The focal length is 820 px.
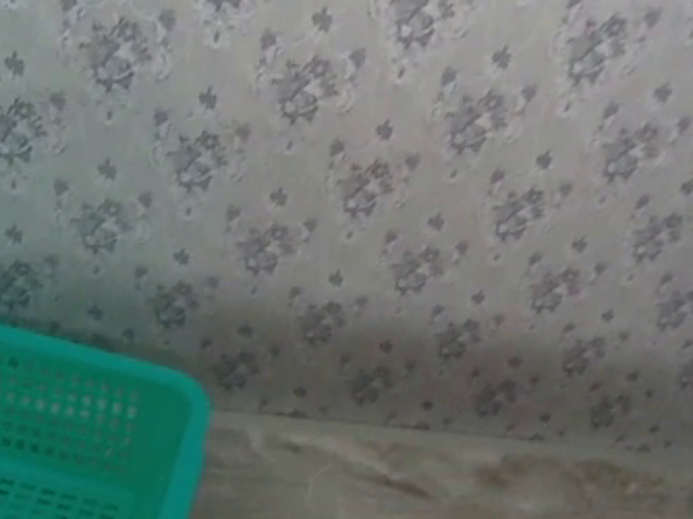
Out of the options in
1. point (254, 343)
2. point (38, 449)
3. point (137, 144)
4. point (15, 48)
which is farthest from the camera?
point (254, 343)

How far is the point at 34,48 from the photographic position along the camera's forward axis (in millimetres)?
486

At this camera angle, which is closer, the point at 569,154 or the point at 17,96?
the point at 17,96

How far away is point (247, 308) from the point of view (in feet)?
2.063

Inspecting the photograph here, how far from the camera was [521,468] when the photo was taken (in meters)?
0.710

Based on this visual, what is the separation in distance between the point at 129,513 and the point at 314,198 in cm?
26.1

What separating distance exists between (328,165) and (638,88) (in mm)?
209

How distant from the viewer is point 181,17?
0.483 meters

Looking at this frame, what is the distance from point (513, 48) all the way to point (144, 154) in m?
0.246

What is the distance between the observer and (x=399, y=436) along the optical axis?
70.3cm

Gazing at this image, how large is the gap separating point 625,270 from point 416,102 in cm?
23.3

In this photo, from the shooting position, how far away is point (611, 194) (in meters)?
0.592

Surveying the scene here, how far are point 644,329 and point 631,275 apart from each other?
0.067 meters

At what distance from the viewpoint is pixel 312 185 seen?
564mm

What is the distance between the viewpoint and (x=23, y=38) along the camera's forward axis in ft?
1.582

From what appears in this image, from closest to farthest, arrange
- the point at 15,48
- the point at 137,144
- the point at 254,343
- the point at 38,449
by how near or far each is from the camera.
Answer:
the point at 15,48
the point at 137,144
the point at 38,449
the point at 254,343

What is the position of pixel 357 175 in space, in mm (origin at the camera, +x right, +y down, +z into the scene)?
(8, -57, 563)

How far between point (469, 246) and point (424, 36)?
0.562 feet

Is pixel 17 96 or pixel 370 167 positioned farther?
pixel 370 167

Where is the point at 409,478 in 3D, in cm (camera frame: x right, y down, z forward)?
(5.3, 18.3, 67.0)

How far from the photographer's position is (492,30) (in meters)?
0.506

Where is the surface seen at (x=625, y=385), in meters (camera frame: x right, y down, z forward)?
(0.251, 0.113, 0.728)

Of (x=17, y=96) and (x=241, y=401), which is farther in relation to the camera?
(x=241, y=401)
